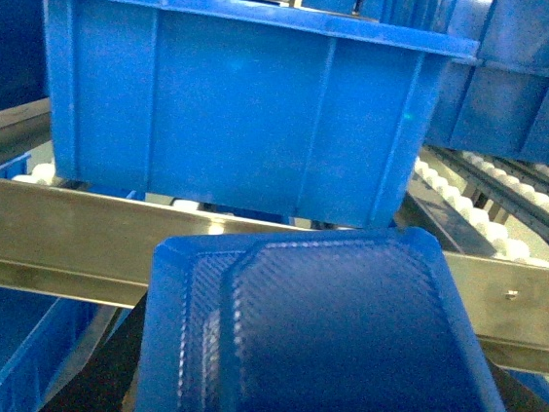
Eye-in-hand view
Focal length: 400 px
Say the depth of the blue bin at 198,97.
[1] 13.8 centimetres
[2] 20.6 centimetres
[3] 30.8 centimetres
3
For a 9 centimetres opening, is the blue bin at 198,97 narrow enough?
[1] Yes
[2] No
2
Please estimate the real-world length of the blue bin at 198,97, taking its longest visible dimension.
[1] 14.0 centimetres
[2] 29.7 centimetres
2
